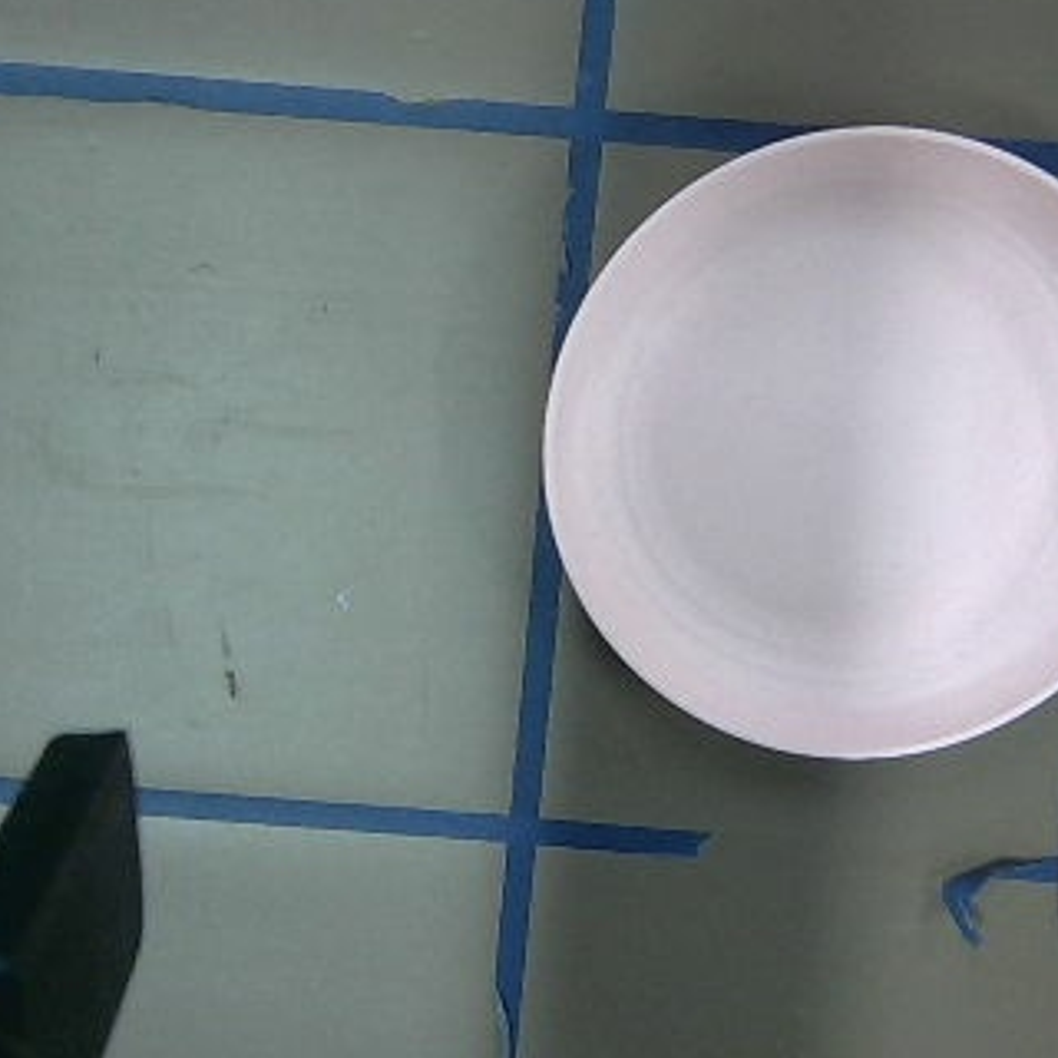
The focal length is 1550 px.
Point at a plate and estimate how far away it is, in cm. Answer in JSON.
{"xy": [867, 441], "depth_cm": 49.4}
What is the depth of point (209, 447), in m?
0.501
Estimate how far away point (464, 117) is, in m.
0.481
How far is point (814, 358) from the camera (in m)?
0.488
